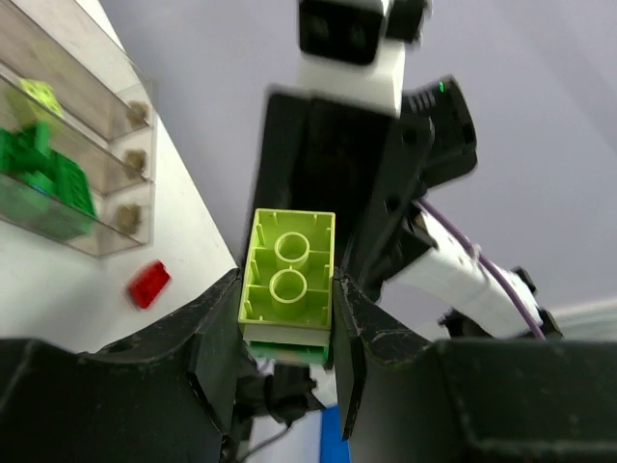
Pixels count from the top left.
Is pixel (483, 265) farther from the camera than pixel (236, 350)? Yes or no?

yes

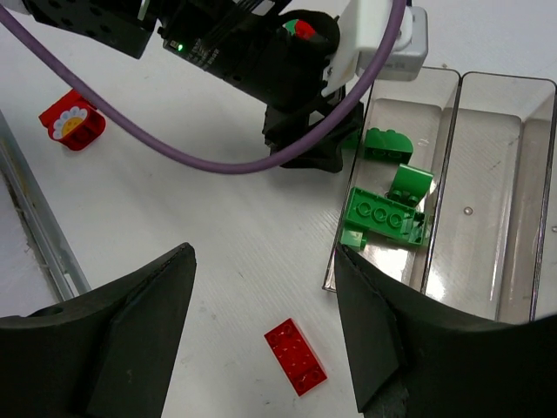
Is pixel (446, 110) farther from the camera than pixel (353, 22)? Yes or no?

yes

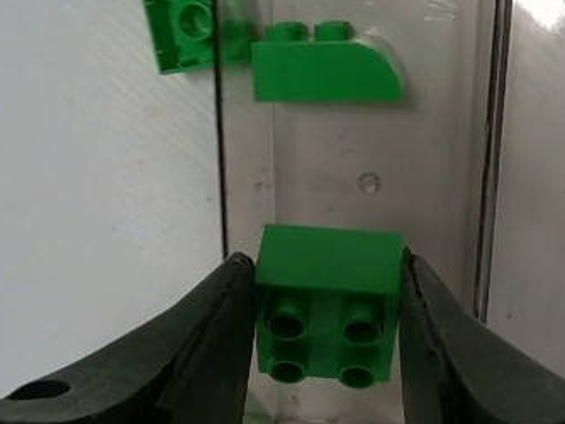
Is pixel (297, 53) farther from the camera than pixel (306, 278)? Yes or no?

yes

